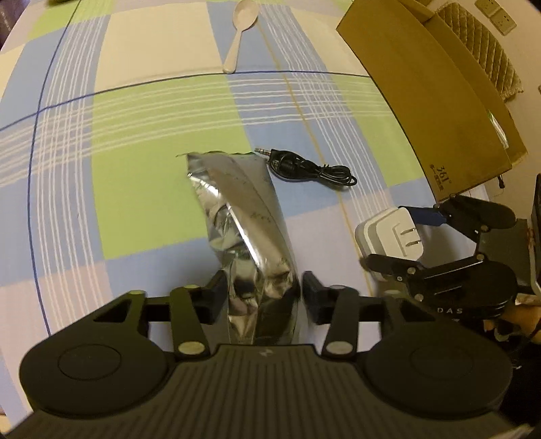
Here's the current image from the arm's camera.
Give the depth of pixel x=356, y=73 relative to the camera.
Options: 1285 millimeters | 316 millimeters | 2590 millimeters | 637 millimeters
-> 316 millimeters
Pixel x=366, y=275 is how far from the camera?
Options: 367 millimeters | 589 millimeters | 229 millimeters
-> 229 millimeters
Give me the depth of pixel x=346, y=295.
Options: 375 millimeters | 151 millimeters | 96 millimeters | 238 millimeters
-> 96 millimeters
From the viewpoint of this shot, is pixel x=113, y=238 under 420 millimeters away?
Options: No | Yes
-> Yes
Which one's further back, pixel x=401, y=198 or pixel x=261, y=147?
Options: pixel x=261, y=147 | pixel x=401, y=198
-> pixel x=401, y=198
